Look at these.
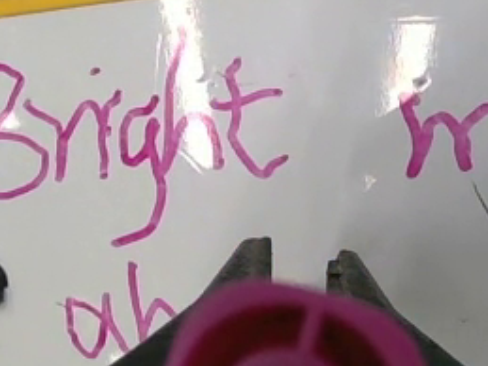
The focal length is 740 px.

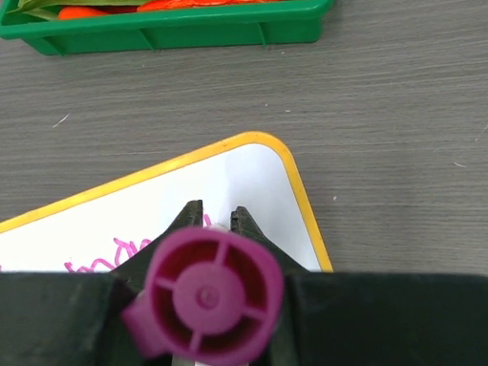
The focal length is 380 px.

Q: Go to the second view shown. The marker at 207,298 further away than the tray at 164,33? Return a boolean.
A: false
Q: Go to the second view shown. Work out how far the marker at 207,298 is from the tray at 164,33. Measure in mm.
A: That's roughly 361 mm.
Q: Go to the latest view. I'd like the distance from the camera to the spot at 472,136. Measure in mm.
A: It's 294 mm away.
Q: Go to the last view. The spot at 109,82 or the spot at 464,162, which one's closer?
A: That's the spot at 464,162.
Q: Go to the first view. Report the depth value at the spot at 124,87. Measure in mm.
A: Estimated at 198 mm.
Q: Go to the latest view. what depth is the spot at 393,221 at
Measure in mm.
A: Somewhere near 290 mm.
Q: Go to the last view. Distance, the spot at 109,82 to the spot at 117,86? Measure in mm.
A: Estimated: 13 mm.
